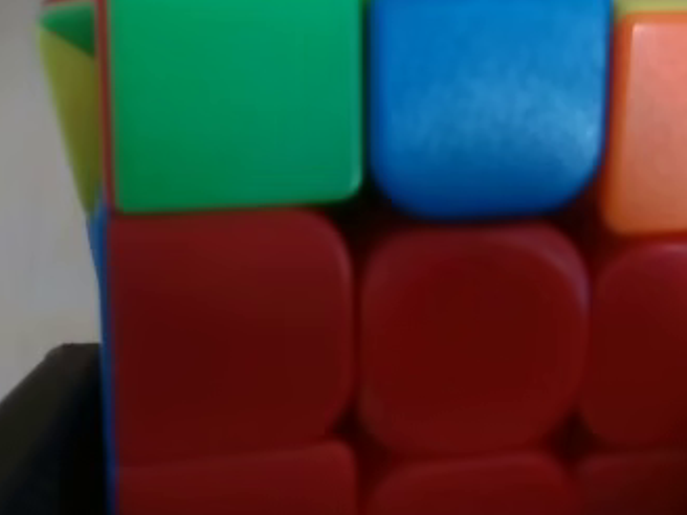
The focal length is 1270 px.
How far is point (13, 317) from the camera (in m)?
0.23
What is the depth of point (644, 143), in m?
0.09
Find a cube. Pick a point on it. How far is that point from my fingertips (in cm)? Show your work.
Where the fingertips would meet: at (437, 431), depth ≈ 12.0 cm
Cube: at (231, 57), depth ≈ 8.2 cm
Ahead = object depth − fingertip depth = 8.2 − 12.0 = -3.8 cm
Right of the fingertips ≈ -1.4 cm
Down from the fingertips ≈ -3.3 cm
Straight-line distance = √(ahead² + right² + down²) = √((-3.8)² + (-1.4)² + (-3.3)²) = 5.2 cm
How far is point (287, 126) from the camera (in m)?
0.08
